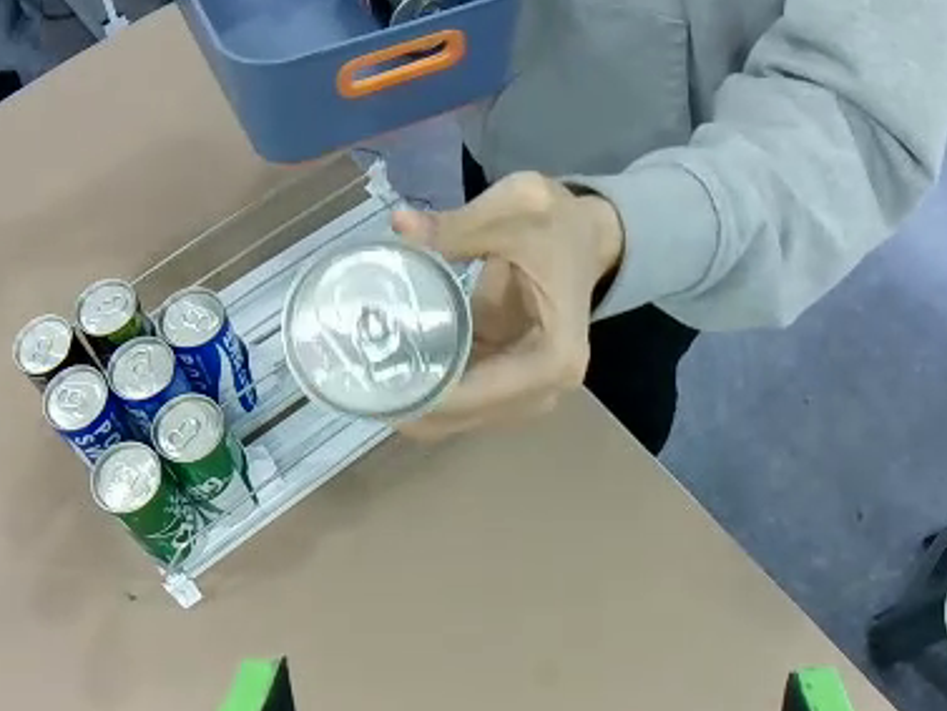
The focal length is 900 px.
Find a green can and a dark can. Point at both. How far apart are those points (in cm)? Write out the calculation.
Green can: at (139, 493), depth ~ 57.0 cm
Dark can: at (212, 355), depth ~ 64.0 cm
Gap in the image plane ~ 10.2 cm
Depth gap = 64.0 - 57.0 = 7.0 cm
Distance = sqrt(gap in the image plane**2 + depth gap**2) = sqrt(10.2**2 + 7.0**2) = 12.4 cm
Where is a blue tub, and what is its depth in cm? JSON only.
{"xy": [312, 79], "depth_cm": 48.9}
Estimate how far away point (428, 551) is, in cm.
71.2
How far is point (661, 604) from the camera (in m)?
0.71
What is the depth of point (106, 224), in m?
0.83
